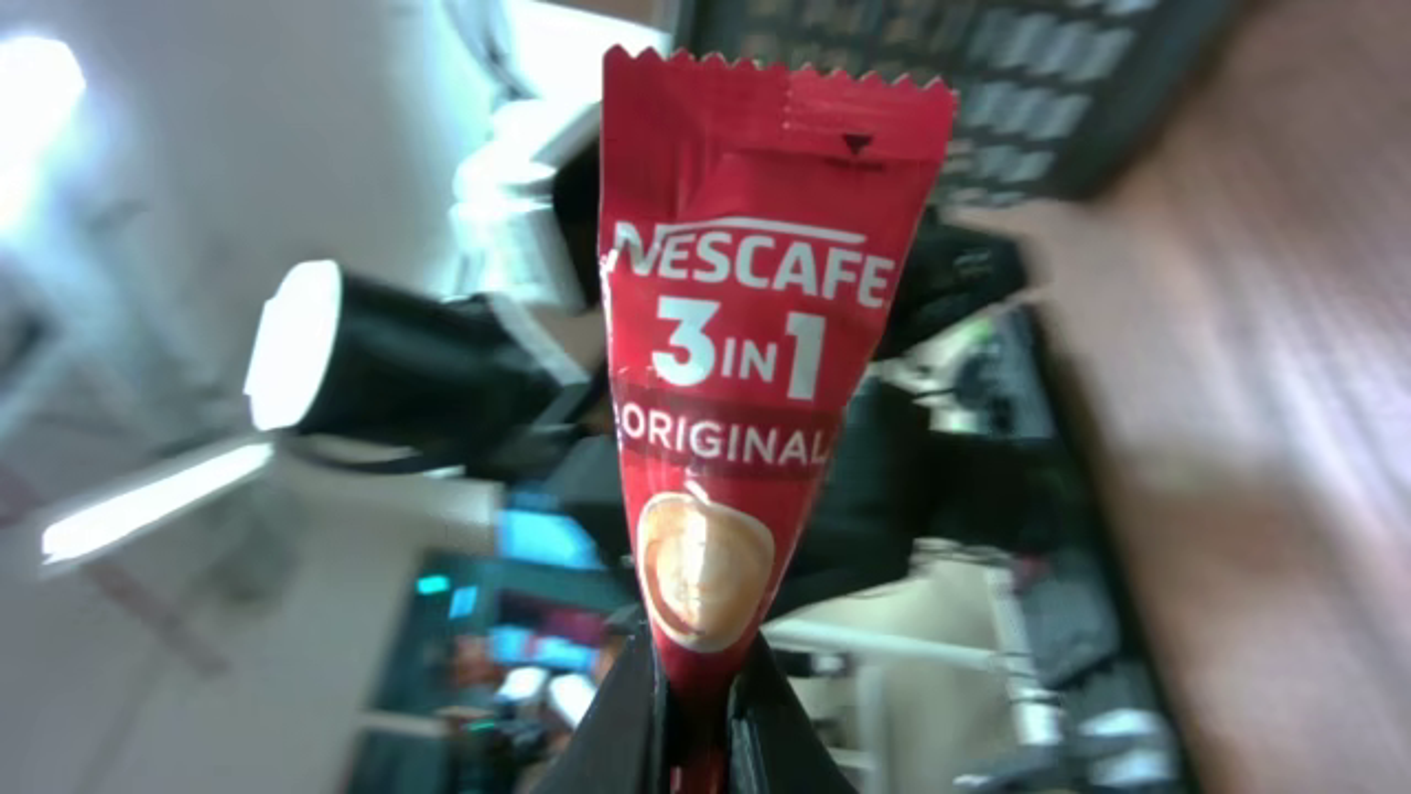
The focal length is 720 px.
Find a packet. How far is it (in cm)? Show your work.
Location: (772, 164)
Opposite edges: (706, 702), (781, 67)
Apparent span = sqrt((781 - 706)^2 + (702 - 67)^2) = 639 px
True span ≈ 6.6 cm
Depth = focal length * true span / apparent span = 720 * 6.6 / 639 = 7.4 cm
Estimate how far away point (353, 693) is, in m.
3.273
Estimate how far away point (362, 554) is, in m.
3.623
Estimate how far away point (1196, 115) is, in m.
0.366
